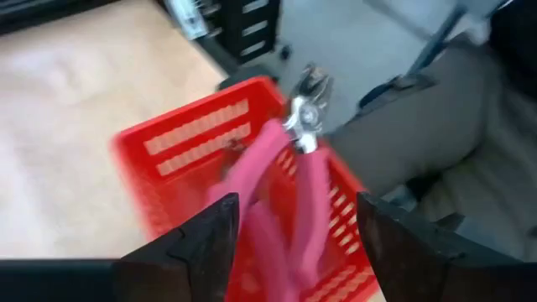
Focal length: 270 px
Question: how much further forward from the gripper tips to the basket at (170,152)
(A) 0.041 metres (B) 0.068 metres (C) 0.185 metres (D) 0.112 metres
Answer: (B) 0.068 metres

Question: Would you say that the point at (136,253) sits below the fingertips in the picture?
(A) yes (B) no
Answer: (A) yes

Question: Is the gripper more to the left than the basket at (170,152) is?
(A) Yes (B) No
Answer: (B) No

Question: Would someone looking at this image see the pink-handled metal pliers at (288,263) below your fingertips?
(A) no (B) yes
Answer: (B) yes

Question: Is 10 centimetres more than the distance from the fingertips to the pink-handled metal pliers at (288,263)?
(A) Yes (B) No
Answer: (A) Yes

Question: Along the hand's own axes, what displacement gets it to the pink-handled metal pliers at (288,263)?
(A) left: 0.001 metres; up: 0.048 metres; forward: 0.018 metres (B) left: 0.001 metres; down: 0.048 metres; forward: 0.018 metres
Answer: (B) left: 0.001 metres; down: 0.048 metres; forward: 0.018 metres

